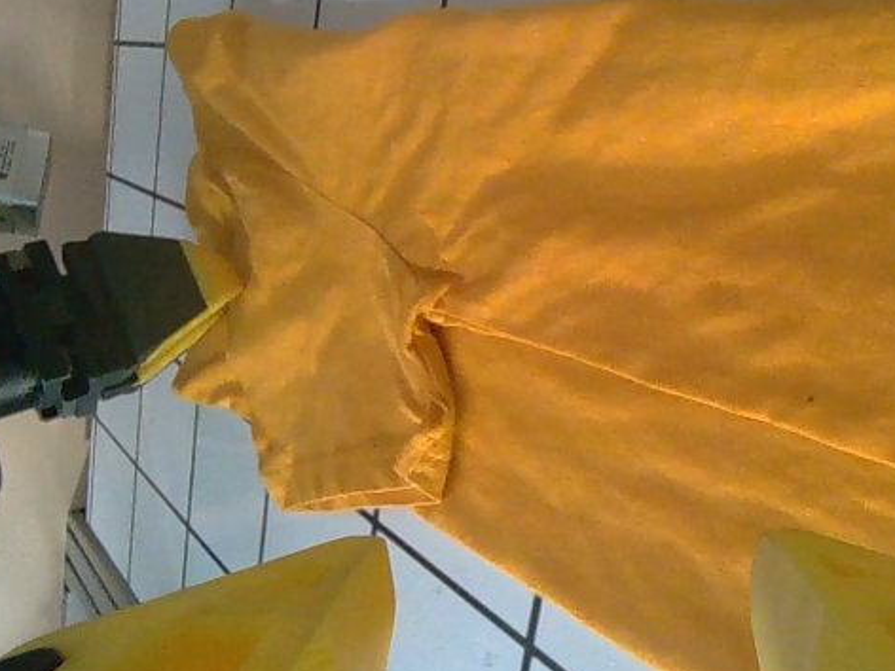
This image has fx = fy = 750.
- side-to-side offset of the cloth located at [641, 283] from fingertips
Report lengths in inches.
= right 1
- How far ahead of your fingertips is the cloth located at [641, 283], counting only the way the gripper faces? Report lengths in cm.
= 13
